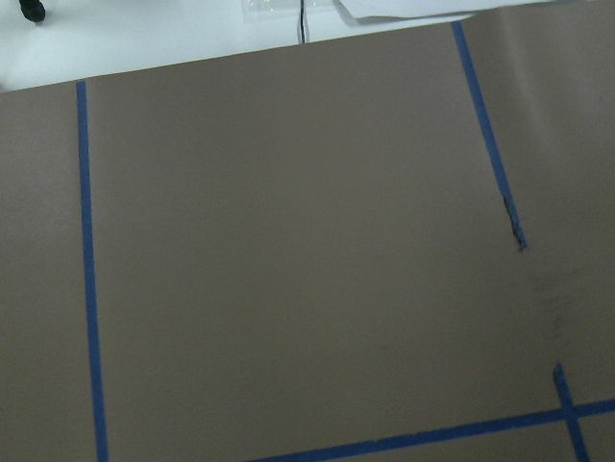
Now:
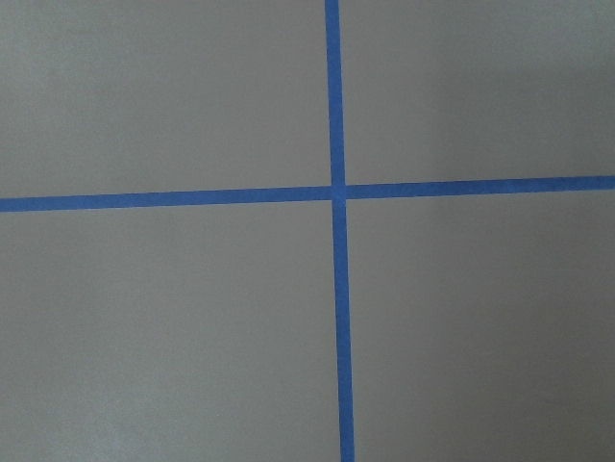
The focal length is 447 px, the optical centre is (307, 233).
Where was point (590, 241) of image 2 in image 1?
out of view
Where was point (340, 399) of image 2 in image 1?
out of view
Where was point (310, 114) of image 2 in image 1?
[82, 421]
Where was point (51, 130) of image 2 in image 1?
out of view
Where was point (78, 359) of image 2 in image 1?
out of view
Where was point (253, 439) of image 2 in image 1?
out of view
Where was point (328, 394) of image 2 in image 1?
out of view
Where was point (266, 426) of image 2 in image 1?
out of view
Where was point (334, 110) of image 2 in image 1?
[101, 416]
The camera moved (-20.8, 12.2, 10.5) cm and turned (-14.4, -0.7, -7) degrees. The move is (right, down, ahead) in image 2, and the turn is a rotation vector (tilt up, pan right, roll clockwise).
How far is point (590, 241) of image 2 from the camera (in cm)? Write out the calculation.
Match in image 1: out of view, so can't triangulate
Depth by eye ~ 31.0 cm
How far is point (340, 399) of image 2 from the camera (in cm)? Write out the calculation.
Match in image 1: out of view, so can't triangulate
Depth by eye ~ 31.8 cm
